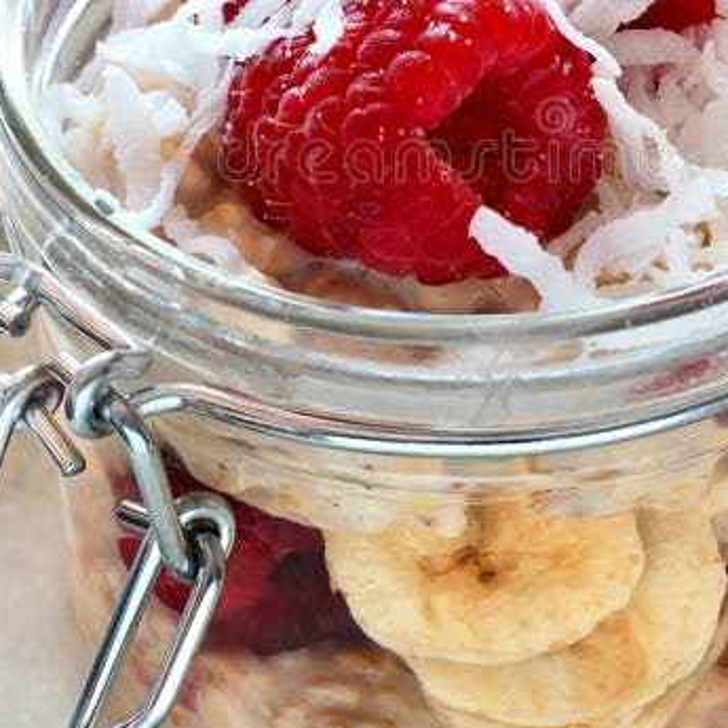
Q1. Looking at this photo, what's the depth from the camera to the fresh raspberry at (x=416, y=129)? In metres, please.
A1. 0.305 m or so.

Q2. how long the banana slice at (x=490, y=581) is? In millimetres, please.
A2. Approximately 24 mm.

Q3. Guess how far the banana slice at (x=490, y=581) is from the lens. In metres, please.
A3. Approximately 0.308 m.

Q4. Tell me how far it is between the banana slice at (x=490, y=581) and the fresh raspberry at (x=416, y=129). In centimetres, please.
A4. I'd say 3.6 cm.

